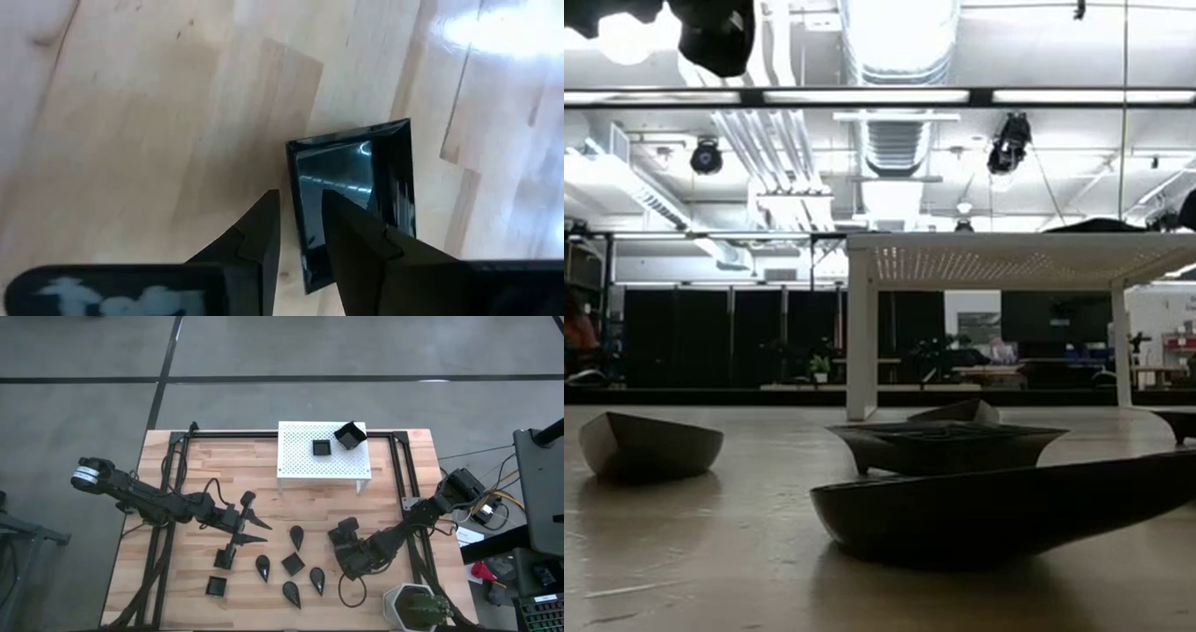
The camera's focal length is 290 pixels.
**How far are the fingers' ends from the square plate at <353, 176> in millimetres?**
Around 34 mm, I'd say.

